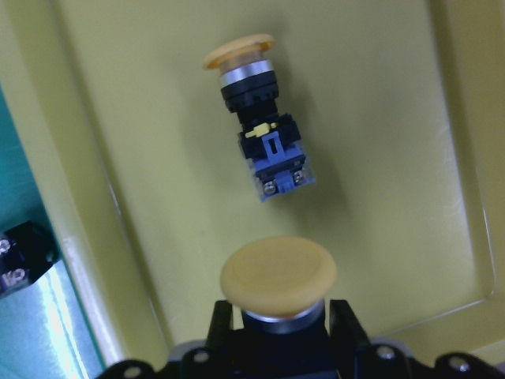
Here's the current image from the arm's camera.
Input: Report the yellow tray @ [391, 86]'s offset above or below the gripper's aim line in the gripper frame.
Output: Go 11.2 centimeters up.
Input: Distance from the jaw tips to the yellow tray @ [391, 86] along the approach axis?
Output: It's 6.9 centimeters.
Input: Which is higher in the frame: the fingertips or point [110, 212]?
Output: Point [110, 212] is higher in the frame.
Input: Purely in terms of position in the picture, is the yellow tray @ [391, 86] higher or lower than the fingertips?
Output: In the picture, the yellow tray @ [391, 86] appears higher than the fingertips.
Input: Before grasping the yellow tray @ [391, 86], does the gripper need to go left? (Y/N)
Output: N
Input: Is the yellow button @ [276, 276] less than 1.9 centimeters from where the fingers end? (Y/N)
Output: N
